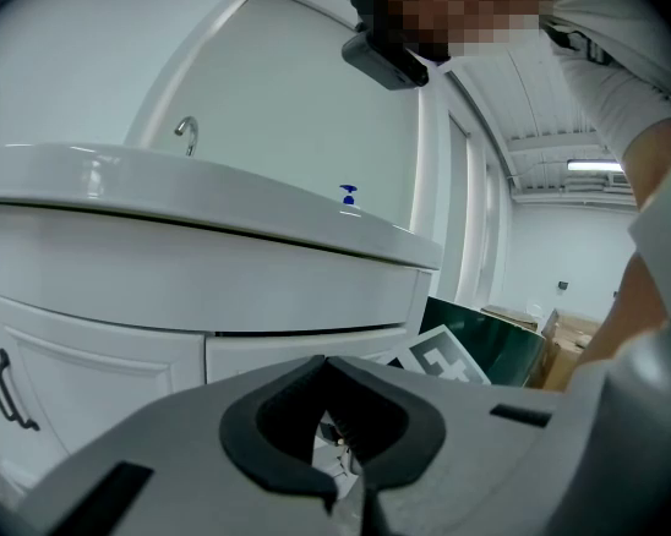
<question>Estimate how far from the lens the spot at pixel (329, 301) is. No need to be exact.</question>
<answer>Close to 22 cm.</answer>
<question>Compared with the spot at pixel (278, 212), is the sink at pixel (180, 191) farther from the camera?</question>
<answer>no</answer>
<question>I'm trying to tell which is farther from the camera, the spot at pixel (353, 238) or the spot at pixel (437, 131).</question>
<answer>The spot at pixel (437, 131) is the more distant one.</answer>
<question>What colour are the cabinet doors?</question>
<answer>The cabinet doors are white.</answer>
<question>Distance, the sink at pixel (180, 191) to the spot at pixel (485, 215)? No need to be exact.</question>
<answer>Looks like 258 cm.</answer>
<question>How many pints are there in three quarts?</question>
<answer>Six pints</answer>
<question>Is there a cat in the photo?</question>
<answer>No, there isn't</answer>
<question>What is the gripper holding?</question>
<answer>Nothing that can be seen</answer>
